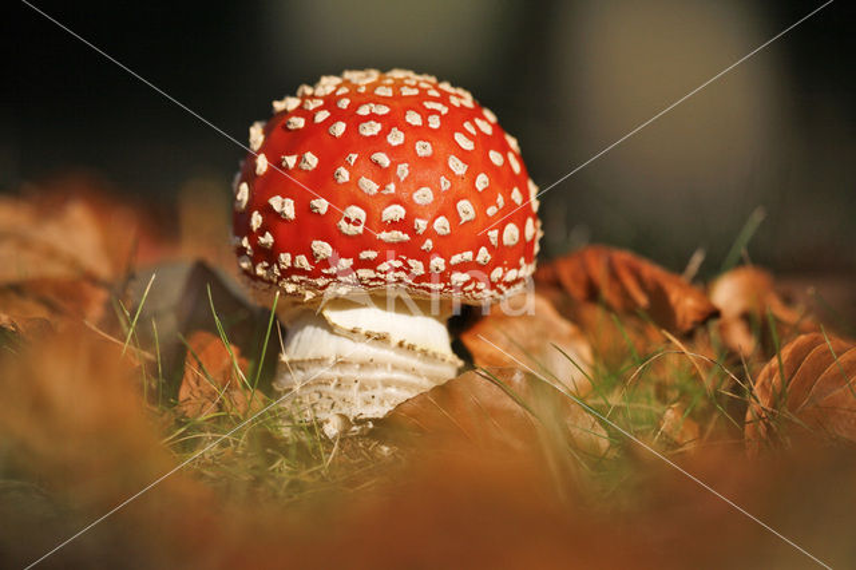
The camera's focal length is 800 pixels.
How far into the scene is the white mushroom stem at 363,357, counting from the camera? Use cm. A rough figure will do. Format: JSON
Answer: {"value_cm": 19}
The curled dry leaf at 495,414 vs the spot at pixel 76,238, which is nearer the lens? Format: JSON
Answer: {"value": "curled dry leaf at 495,414"}
How much farther away does the spot at pixel 230,456 sit than the spot at pixel 87,423? Use cm. A rough figure will do. Format: JSON
Answer: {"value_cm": 2}
Which is closer: the spot at pixel 644,320, the fly agaric mushroom at 379,233? Format: JSON
Answer: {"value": "fly agaric mushroom at 379,233"}
